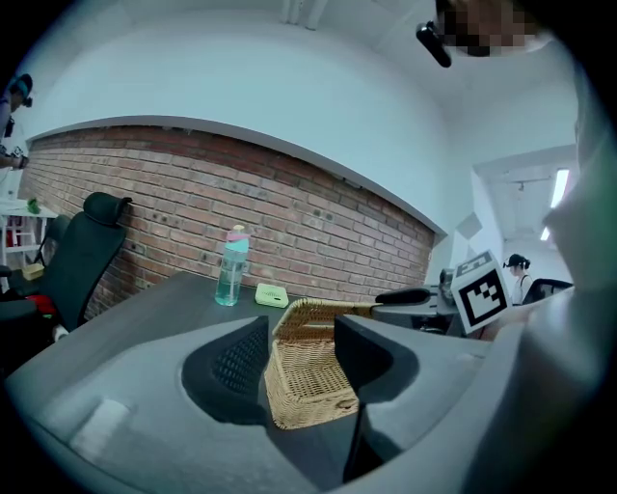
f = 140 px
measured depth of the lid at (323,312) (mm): 205
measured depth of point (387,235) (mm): 895
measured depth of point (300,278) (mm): 740
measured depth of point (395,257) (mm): 933
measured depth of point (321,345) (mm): 267
